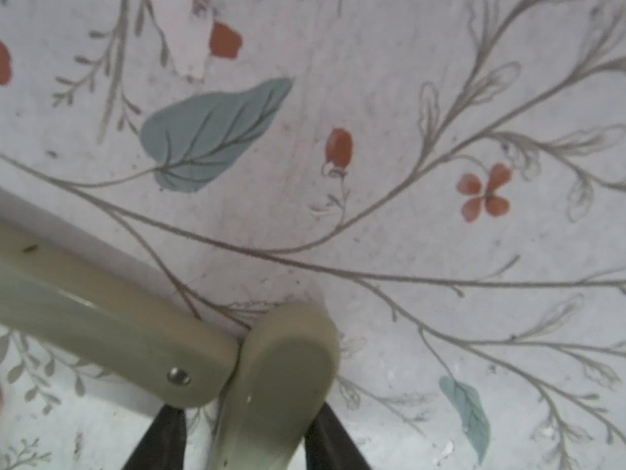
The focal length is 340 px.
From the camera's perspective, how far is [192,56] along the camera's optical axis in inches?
2.42

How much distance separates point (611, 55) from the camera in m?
0.072

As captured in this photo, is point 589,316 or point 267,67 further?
point 589,316

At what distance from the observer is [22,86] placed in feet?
0.191

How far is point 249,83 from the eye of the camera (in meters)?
0.065

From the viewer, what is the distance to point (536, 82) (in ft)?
0.238

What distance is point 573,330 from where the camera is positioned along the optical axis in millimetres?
94

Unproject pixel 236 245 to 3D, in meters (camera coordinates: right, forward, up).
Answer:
(-0.018, 0.076, -0.002)

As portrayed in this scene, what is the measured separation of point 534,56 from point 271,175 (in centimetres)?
5.3

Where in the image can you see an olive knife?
[278,374]

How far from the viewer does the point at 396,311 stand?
8.7 cm

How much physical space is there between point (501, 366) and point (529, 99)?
2.37 inches

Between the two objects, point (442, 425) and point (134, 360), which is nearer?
point (134, 360)

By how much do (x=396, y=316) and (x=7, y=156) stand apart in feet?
0.309

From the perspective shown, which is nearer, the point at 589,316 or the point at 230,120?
the point at 230,120

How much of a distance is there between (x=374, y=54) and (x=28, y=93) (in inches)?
2.69

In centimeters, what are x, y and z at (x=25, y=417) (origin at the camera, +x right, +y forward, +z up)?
(-8.2, 8.5, -4.9)

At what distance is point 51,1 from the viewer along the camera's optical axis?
54 mm
